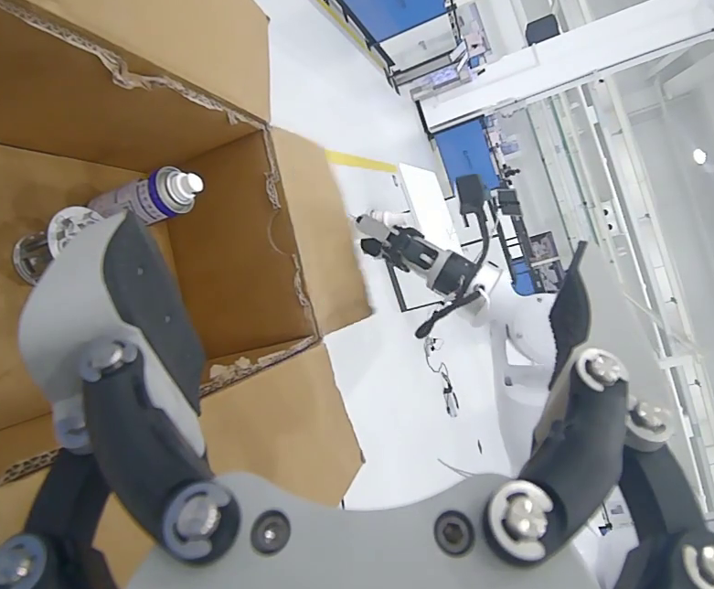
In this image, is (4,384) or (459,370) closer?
(4,384)

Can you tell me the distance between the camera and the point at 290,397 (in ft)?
1.203

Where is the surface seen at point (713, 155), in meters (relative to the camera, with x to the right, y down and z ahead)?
(4.791, -1.816, 5.401)

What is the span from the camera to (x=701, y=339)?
6.413 meters

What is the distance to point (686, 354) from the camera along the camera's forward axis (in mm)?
6558

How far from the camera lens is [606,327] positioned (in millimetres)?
95

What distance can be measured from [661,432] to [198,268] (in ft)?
1.519

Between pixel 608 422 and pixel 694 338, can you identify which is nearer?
pixel 608 422

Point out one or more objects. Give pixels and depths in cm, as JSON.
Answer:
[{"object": "purple spray can", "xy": [158, 196], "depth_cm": 36.4}]

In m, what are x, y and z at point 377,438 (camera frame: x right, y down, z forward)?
(0.116, 0.804, 2.602)

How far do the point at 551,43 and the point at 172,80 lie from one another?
5918mm

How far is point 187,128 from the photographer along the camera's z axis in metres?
0.395

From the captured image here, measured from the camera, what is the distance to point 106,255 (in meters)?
0.092

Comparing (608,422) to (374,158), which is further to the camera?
(374,158)

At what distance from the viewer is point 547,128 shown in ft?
21.455

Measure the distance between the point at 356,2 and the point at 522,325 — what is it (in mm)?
4167

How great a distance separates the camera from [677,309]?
6451mm

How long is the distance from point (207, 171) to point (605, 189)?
24.366 feet
